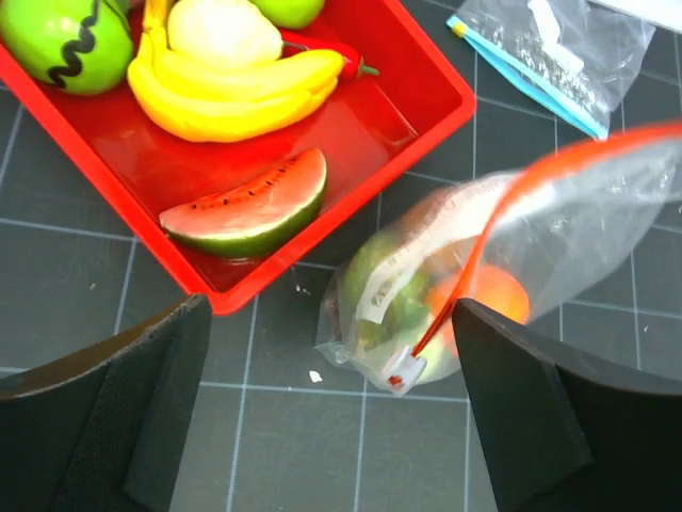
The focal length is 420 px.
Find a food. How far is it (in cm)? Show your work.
Location: (242, 223)
Edge pixels: (188, 244), (325, 185)
Apparent size = sqrt((325 - 188)^2 + (244 - 185)^2) = 149 px
True size ≈ 11.9 cm
Distance from the camera = focal length * true size / apparent size = 420 * 11.9 / 149 = 33.5 cm
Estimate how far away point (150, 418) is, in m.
0.101
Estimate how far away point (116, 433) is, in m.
0.086
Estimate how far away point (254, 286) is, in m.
0.279
